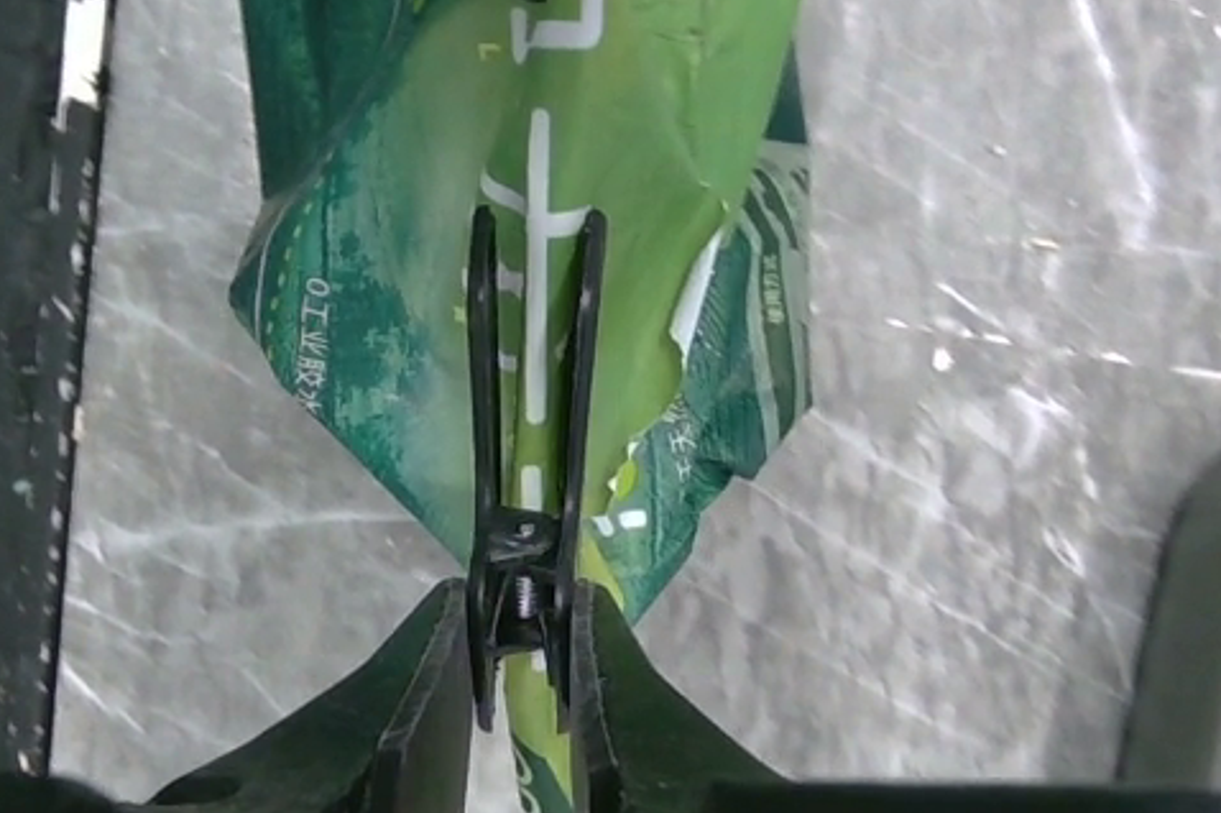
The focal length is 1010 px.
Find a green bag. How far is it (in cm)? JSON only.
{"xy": [555, 67], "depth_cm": 13.0}
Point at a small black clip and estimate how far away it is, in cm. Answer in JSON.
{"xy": [522, 568], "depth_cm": 14.5}
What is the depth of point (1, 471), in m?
0.29
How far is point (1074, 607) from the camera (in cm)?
32.5
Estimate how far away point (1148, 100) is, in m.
0.30
